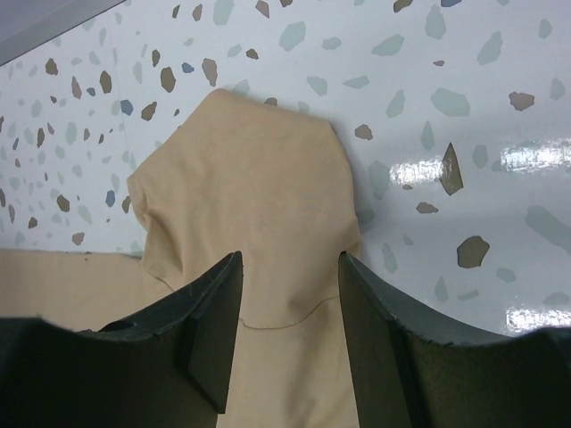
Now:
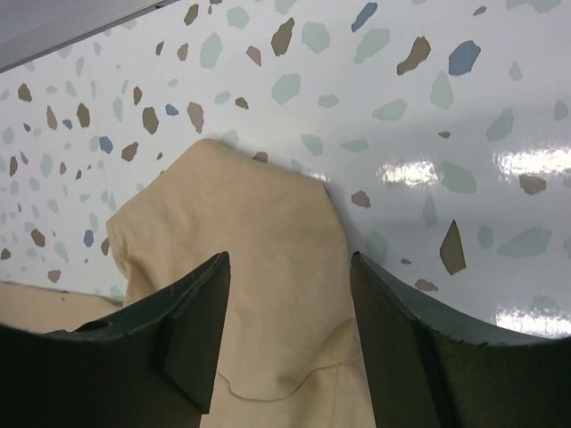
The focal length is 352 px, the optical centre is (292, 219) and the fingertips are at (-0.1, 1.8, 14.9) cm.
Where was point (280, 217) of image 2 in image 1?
[289, 155]
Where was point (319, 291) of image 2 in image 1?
[327, 221]
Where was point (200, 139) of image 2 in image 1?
[213, 91]
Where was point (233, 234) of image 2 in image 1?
[245, 177]
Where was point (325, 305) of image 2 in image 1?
[332, 234]
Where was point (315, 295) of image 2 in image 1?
[323, 227]
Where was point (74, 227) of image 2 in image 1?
[97, 189]
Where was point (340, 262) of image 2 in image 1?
[345, 194]
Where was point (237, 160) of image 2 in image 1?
[249, 106]
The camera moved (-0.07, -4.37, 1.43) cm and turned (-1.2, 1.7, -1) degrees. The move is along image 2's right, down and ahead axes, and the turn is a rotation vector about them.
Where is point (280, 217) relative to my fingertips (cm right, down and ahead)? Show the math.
Same point in image 1: (289, 155)
Lens distortion: small
With the camera's turn undone = (289, 155) rotated by (1.2, -1.7, 1) degrees = (280, 147)
Disparity in y = 147 - 217 = -70 px
Pixels from centre = 147 - 219 = -72 px
Depth = (focal length * move down - pixels from centre * move ahead) / disparity = (352 * (-4.37) - (-72) * 1.43) / (-70) = (-1538.24 - (-102.96)) / (-70) = -1435.28 / (-70) = 20.5 cm
Right of the camera = (x - centre x) * depth / focal length = (280 - 292) * 20.5 / 352 = -0.7 cm
Down from the camera = (y - centre y) * depth / focal length = (217 - 219) * 20.5 / 352 = -0.1 cm
Offset = (right, down, depth) - fingertips = (-0.7, -0.1, 20.5) - (-0.1, 1.8, 14.9) = (-0.6, -1.9, 5.6) cm
If I closed now, would that point be between the fingertips? no
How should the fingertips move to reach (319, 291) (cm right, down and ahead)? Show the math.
Same point in image 1: (327, 221)
Lens distortion: small
With the camera's turn undone = (327, 221) rotated by (1.2, -1.7, 1) degrees = (317, 214)
Disparity in y = 214 - 291 = -77 px
Pixels from centre = 214 - 219 = -5 px
Depth = (focal length * move down - pixels from centre * move ahead) / disparity = (352 * (-4.37) - (-5) * 1.43) / (-77) = (-1538.24 - (-7.15)) / (-77) = -1531.09 / (-77) = 19.9 cm
Right of the camera = (x - centre x) * depth / focal length = (319 - 292) * 19.9 / 352 = 1.5 cm
Down from the camera = (y - centre y) * depth / focal length = (291 - 219) * 19.9 / 352 = 4.1 cm
Offset = (right, down, depth) - fingertips = (1.5, 4.1, 19.9) - (-0.1, 1.8, 14.9) = (1.6, 2.3, 5.0) cm
If I closed now, would that point be between the fingertips? no
